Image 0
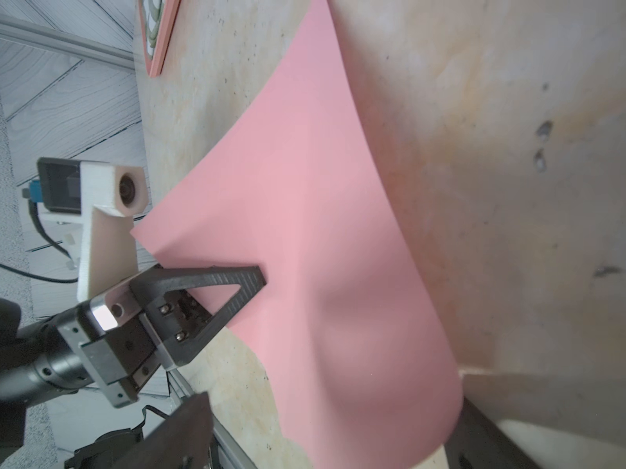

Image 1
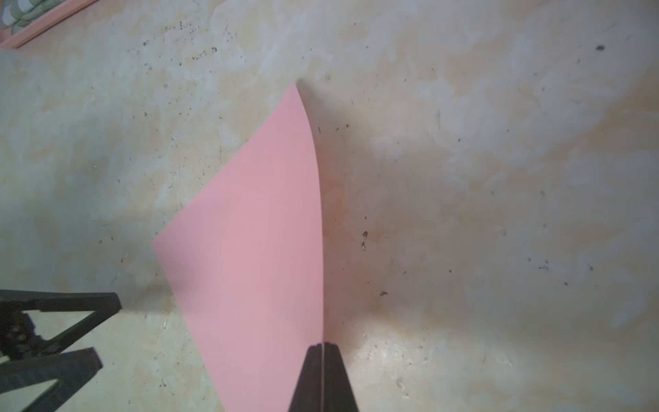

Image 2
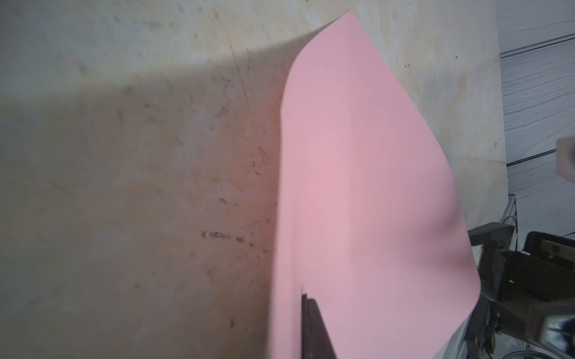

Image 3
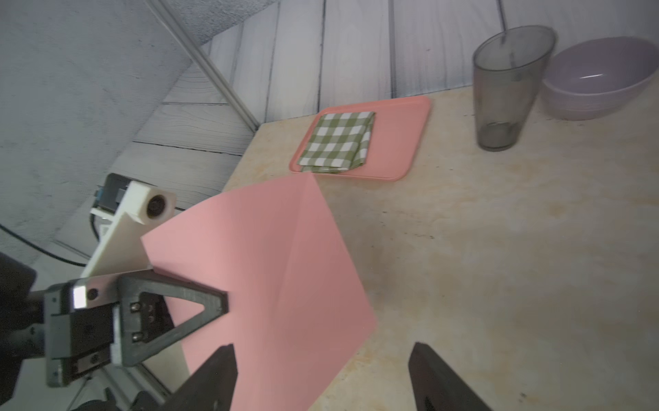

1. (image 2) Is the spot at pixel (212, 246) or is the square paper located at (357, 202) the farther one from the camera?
square paper located at (357, 202)
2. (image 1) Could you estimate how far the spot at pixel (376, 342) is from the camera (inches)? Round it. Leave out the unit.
6
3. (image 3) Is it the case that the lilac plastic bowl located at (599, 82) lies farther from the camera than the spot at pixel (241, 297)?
yep
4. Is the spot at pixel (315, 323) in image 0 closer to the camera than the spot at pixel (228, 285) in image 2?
nope
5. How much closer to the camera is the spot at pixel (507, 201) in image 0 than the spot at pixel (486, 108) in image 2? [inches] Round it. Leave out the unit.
10
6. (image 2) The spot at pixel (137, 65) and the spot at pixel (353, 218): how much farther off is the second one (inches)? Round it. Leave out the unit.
2
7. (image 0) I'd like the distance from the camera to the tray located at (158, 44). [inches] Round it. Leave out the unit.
15
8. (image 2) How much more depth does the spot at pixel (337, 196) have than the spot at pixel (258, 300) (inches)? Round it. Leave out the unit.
1
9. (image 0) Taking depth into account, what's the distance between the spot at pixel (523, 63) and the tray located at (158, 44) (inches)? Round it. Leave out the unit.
17
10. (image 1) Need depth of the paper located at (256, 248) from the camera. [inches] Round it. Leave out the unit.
7
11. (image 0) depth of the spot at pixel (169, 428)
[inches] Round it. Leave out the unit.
3
